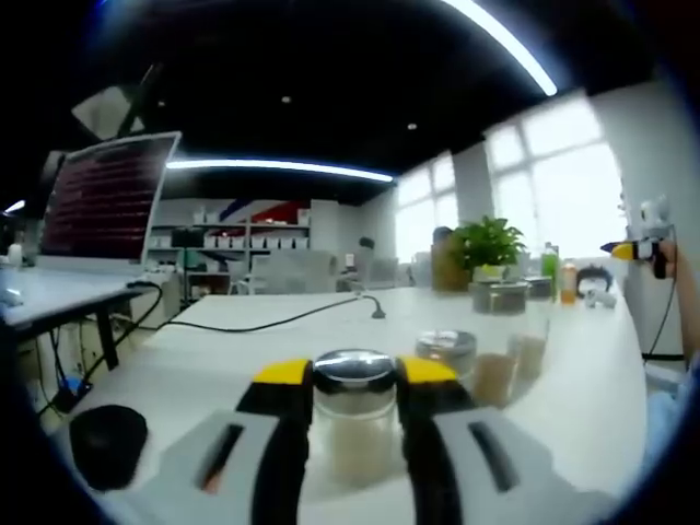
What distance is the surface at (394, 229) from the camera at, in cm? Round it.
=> 466 centimetres
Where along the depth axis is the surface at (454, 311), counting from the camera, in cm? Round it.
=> 63 centimetres
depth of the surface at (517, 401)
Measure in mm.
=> 152 millimetres
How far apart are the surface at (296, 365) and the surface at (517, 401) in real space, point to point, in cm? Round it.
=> 22 centimetres
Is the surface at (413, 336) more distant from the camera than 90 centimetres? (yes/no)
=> no
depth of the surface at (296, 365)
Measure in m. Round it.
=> 0.10 metres
